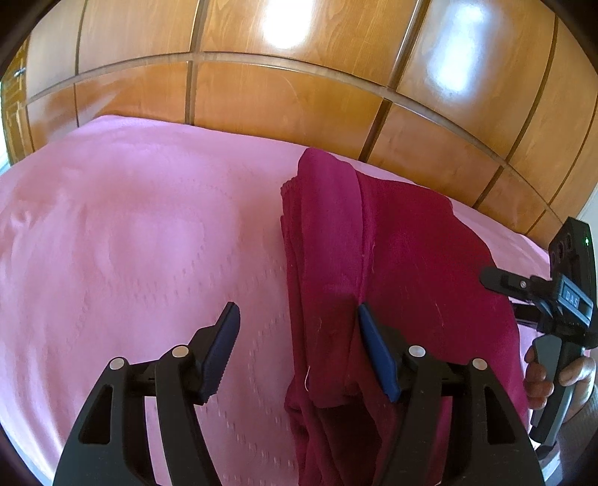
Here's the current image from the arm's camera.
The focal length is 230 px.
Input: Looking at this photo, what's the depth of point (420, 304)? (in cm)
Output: Point (420, 304) has a depth from the camera of 13.0 cm.
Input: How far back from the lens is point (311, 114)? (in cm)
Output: The distance from the camera to point (311, 114) is 38.8 cm.
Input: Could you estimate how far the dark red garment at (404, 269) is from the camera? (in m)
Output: The camera is separated from the dark red garment at (404, 269) by 0.142 m.
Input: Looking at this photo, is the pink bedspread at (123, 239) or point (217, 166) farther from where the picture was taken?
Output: Between the pink bedspread at (123, 239) and point (217, 166), the one lying at greater depth is point (217, 166).
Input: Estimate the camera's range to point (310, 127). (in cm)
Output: The depth of point (310, 127) is 40.9 cm.
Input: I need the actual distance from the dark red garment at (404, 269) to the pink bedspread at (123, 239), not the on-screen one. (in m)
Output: The Euclidean distance from the dark red garment at (404, 269) to the pink bedspread at (123, 239) measures 0.231 m.
